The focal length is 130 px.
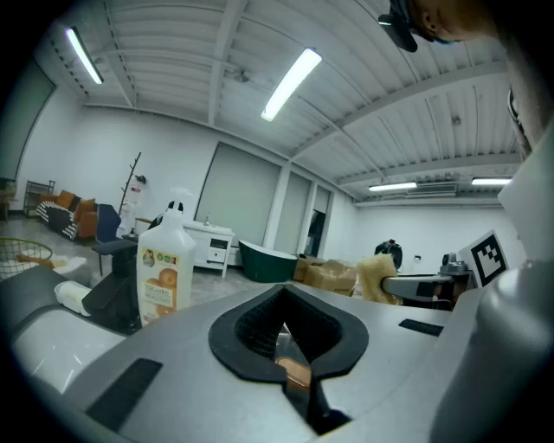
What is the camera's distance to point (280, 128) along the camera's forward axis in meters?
2.302

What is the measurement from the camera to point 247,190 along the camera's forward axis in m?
2.891

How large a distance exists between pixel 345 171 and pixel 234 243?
3476 mm

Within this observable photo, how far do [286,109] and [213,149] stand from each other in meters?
1.682

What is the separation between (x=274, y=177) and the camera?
3234 mm

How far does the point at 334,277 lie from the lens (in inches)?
81.43

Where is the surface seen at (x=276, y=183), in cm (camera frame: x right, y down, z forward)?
(-13.3, -93.7, 325.6)

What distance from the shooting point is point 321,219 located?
4140 mm

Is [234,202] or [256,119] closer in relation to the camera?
[256,119]

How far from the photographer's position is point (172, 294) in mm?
163

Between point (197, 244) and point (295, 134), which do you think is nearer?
point (197, 244)

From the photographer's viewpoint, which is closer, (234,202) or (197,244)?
(197,244)

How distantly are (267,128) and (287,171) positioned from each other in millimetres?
1204

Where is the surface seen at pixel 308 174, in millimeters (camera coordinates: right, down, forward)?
(775, -1343, 3638)

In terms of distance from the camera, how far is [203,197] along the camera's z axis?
8.013ft

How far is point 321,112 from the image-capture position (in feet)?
5.086

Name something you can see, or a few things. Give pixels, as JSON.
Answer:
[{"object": "ceiling", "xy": [174, 53]}, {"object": "coat stand", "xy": [132, 186]}, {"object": "walls", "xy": [96, 165]}, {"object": "blue chair", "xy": [108, 224]}]

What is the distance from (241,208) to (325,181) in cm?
267.5
